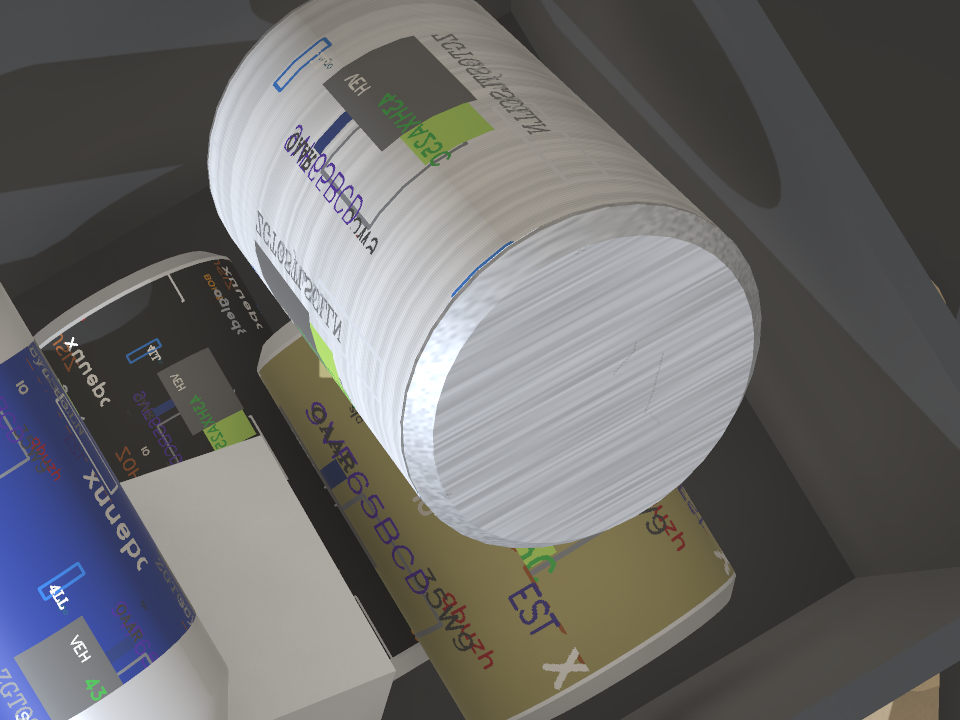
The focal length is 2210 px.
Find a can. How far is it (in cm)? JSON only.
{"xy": [482, 266], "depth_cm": 38.1}
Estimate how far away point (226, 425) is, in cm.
55.3
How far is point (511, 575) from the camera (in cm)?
50.1
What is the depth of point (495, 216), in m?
0.388
